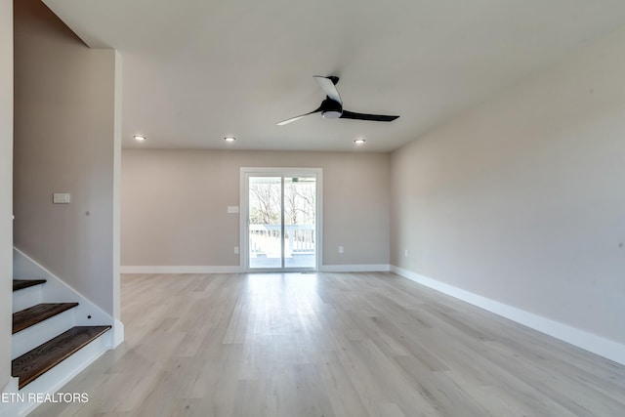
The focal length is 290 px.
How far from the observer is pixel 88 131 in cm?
224

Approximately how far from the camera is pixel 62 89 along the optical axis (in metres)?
2.22

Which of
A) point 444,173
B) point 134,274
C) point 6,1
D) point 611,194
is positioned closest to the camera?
point 6,1

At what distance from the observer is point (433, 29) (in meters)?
2.00

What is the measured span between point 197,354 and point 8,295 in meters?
1.20

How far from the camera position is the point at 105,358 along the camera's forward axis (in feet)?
6.97

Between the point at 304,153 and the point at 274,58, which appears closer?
the point at 274,58

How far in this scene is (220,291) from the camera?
414 cm

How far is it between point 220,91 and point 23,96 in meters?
1.50

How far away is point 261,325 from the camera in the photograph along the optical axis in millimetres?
2812

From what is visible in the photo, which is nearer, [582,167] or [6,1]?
[6,1]

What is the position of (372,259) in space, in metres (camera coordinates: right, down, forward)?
(1.20, 1.02, 5.80)

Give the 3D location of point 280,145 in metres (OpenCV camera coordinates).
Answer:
(-0.58, -1.13, 5.26)

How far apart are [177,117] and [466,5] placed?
11.0ft

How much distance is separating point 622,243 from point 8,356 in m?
3.76

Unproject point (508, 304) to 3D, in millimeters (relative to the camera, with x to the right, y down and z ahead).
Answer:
(2009, 982, 2975)

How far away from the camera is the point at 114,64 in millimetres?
2273

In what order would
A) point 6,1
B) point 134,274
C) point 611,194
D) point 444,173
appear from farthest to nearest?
point 134,274 > point 444,173 > point 611,194 > point 6,1

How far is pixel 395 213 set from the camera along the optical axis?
5586 millimetres

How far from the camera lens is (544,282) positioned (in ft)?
8.50

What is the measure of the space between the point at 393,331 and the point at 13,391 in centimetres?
255

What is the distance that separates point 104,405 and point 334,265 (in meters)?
4.40

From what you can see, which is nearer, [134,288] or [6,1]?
[6,1]
